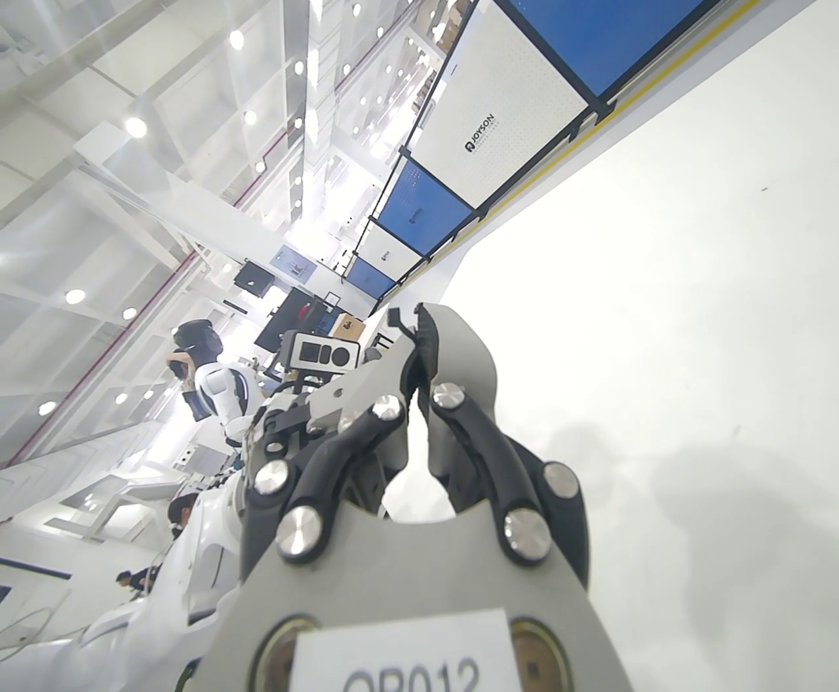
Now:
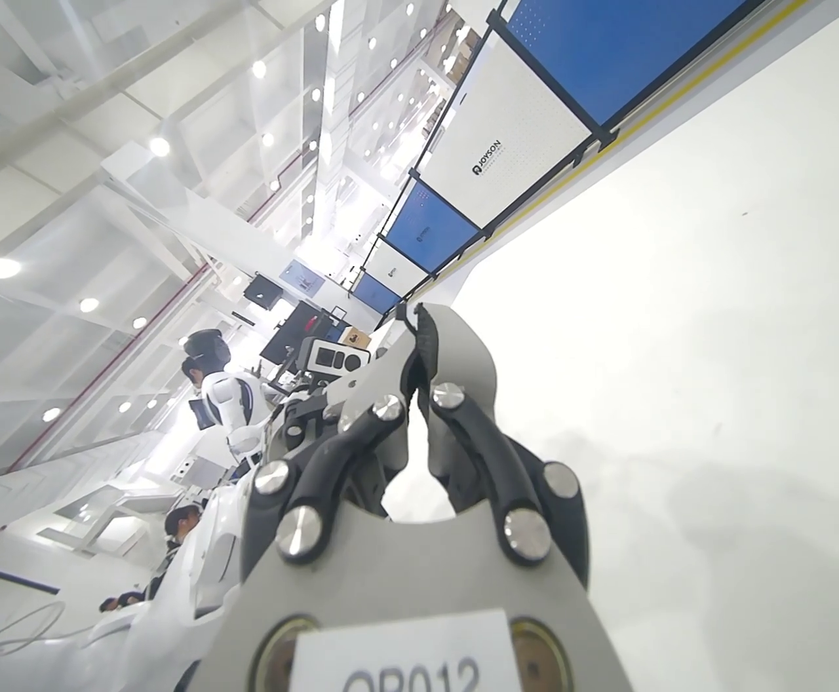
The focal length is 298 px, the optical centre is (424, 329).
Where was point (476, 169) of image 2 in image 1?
[469, 146]
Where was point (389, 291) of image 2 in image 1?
[382, 276]
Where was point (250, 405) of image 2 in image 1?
[245, 396]
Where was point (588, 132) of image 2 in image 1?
[585, 104]
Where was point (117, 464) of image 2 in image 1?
[118, 455]
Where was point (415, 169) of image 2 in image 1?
[406, 147]
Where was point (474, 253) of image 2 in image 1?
[468, 234]
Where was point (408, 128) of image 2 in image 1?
[397, 103]
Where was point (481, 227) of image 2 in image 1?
[475, 207]
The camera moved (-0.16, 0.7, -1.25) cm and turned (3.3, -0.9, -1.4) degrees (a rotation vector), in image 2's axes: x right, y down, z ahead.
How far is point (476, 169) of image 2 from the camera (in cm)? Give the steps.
Match in image 1: (469, 146)
Lens distortion: small
Corrected for the turn = (469, 146) rotated by (-3.3, 0.9, 1.4) degrees = (476, 170)
Disparity in y = 170 - 169 = 1 px, too small to triangulate
Estimated depth ≈ 268.9 cm
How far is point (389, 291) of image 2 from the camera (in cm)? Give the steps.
Match in image 1: (382, 276)
Lens distortion: small
Corrected for the turn = (382, 276) rotated by (-3.3, 0.9, 1.4) degrees = (388, 293)
Disparity in y = 293 - 291 = 2 px, too small to triangulate
Estimated depth ≈ 495.4 cm
